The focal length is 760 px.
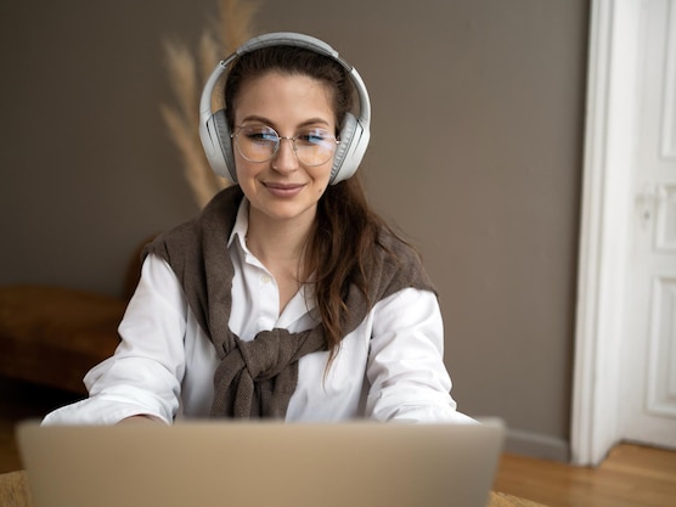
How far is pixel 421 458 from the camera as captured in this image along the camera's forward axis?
58cm

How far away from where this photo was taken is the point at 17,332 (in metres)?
3.18

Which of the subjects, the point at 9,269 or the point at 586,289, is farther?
the point at 9,269

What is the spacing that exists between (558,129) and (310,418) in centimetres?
171

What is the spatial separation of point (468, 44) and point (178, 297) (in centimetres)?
181

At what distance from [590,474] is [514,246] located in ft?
2.76

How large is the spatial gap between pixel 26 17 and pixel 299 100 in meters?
3.36

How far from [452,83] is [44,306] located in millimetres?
2054

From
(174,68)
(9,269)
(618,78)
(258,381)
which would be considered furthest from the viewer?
(9,269)

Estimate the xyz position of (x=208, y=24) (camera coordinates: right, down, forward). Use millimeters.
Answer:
(-577, -1019, 3371)

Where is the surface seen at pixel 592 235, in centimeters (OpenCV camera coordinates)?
(88, -6, 262)

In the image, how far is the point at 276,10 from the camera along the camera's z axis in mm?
3154

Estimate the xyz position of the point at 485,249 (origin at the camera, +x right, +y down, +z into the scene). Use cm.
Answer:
(55, -1, 282)

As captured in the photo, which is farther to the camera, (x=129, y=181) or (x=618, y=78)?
(x=129, y=181)

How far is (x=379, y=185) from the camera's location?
9.89 feet

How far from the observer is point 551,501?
2.45 meters

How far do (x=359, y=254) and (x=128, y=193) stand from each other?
8.72ft

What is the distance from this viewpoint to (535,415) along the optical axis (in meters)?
2.82

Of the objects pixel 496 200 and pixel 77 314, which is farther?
pixel 77 314

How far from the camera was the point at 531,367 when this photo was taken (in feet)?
9.19

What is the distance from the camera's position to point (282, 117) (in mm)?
1251

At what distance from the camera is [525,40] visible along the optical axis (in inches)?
105

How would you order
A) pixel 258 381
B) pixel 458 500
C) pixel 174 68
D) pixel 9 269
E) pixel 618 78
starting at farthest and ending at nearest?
pixel 9 269 > pixel 174 68 > pixel 618 78 > pixel 258 381 > pixel 458 500
